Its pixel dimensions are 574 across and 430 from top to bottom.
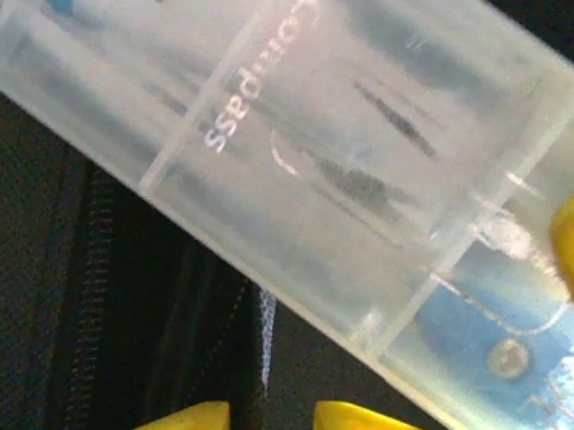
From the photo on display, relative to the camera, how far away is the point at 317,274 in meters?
0.07

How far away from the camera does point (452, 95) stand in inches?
2.61

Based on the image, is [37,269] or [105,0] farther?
[37,269]

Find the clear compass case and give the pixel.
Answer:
(232, 116)

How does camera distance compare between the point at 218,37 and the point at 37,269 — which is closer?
the point at 218,37

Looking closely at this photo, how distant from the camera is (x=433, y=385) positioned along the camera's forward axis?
7.8 centimetres

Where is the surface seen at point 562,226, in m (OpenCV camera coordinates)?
(0.028, 0.001, 0.063)

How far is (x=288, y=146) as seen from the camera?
0.07 metres

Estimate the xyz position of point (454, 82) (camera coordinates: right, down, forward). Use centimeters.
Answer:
(1.8, -1.4, 6.6)

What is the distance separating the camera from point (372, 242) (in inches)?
2.81

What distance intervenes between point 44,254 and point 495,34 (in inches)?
3.30

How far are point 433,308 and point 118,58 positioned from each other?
48 mm

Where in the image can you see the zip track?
[93, 286]

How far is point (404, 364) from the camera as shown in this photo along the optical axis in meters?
0.08

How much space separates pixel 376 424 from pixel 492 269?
0.03m

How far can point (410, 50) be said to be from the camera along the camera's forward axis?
0.07 metres

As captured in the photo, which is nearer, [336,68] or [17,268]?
[336,68]

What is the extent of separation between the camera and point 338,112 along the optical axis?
0.222 ft
